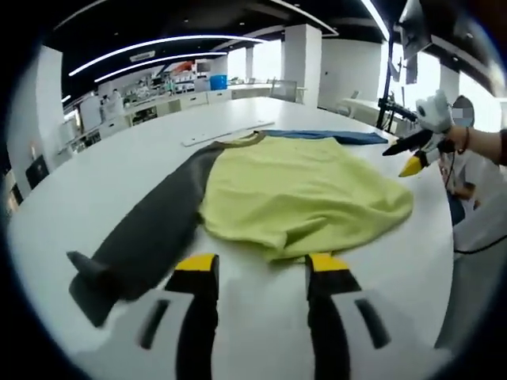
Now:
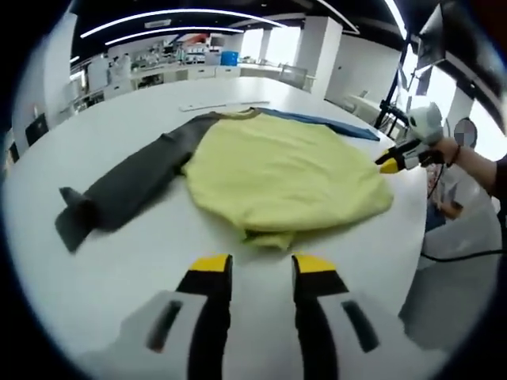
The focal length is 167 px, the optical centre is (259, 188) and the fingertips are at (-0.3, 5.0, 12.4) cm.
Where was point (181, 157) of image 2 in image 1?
[194, 197]
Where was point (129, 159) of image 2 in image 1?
[137, 209]
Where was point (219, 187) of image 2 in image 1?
[241, 223]
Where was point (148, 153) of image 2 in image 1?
[157, 198]
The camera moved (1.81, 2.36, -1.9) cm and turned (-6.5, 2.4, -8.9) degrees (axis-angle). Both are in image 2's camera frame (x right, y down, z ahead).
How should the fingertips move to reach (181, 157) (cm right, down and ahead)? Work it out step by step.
Match in image 1: (194, 197)
Lens distortion: too large to triangulate
Depth ≈ 22.7 cm
Right of the camera ≈ -11.6 cm
Down from the camera ≈ -4.6 cm
Offset = (right, down, depth) - fingertips = (-11.6, -4.6, 22.7) - (-0.3, 5.0, 12.4) = (-11.3, -9.6, 10.3) cm
Would closing now pinch that exact spot? no
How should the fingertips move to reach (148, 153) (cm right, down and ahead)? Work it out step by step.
Match in image 1: (157, 198)
Lens distortion: too large to triangulate
Depth ≈ 22.4 cm
Right of the camera ≈ -18.1 cm
Down from the camera ≈ -5.7 cm
Offset = (right, down, depth) - fingertips = (-18.1, -5.7, 22.4) - (-0.3, 5.0, 12.4) = (-17.8, -10.7, 10.0) cm
Would closing now pinch that exact spot? no
